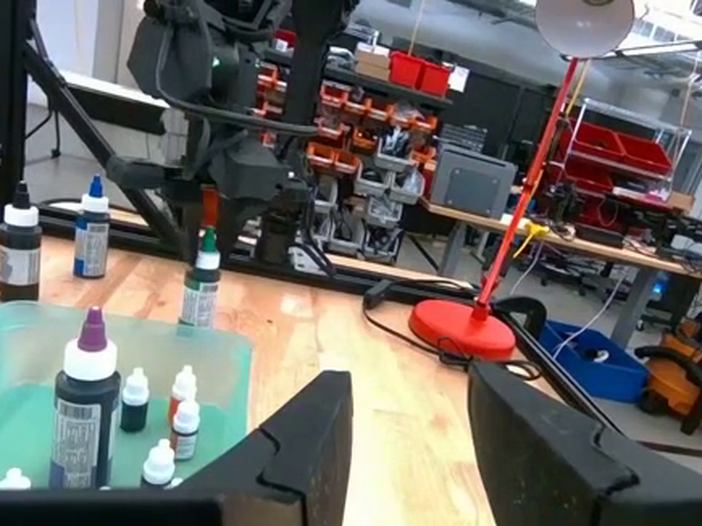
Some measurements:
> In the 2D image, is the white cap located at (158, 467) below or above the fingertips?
Below.
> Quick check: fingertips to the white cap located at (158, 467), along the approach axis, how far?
Roughly 16.0 cm.
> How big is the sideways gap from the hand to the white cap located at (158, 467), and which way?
13.3 cm to the left.
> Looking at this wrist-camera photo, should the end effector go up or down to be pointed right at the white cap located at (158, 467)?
Down.
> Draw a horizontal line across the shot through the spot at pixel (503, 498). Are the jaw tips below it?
No.
